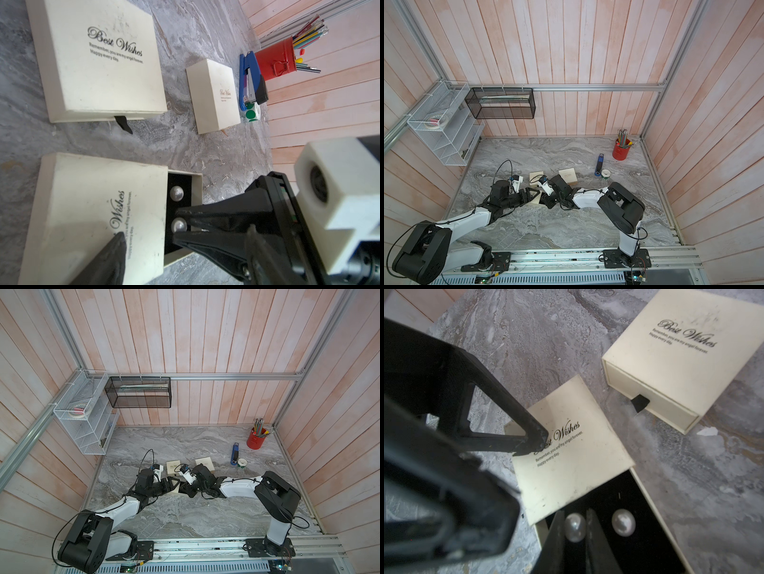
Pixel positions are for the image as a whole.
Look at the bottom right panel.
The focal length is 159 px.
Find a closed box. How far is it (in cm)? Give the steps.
Location: (690, 350)
Edge pixels: (644, 307), (733, 378)
Size in the image = sqrt((733 - 644)**2 + (378 - 307)**2) = 114 px
Actual size ~ 8.1 cm
Distance = focal length * actual size / size in the image = 159 * 8.1 / 114 = 11.3 cm
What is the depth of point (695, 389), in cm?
9.7
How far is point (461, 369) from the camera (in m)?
0.098
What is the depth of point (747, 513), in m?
0.099
